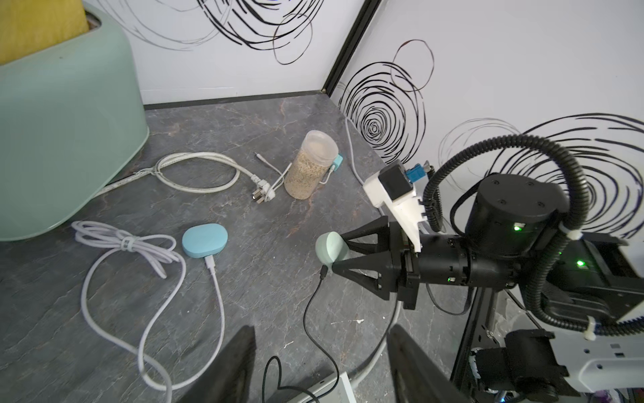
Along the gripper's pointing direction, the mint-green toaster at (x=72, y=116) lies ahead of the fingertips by 7.1 inches.
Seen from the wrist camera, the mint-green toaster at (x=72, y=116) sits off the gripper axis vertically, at 2.3 inches up.
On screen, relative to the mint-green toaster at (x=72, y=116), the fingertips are lower.
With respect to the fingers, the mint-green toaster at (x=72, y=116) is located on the left.
